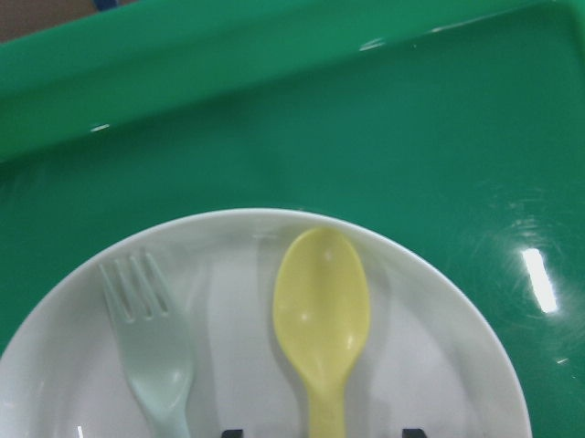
Query: Is the surface at (258,127) in excess of 40 cm from the lens? Write 1 for yes and 0 for no.
Result: 0
Query: What's the camera's distance to the surface at (138,377), in centimeters? Reply in plain English.
Result: It's about 15.1 cm away.
Query: Depth estimate for the surface at (346,385), please. Give it in centimeters. Reply in plain English.
Result: Close to 15.2 cm.
Query: Check whether the surface at (303,33) lies at a greater depth than the surface at (549,305). Write 1 for yes and 0 for no.
Result: 0
